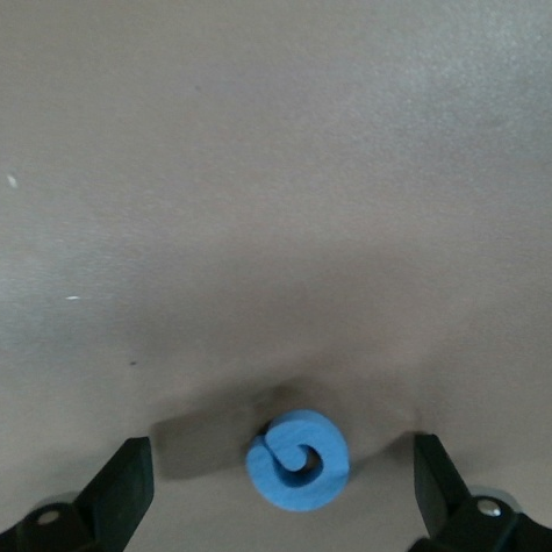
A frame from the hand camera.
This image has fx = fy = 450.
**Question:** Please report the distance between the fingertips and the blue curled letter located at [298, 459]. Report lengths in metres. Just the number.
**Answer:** 0.020

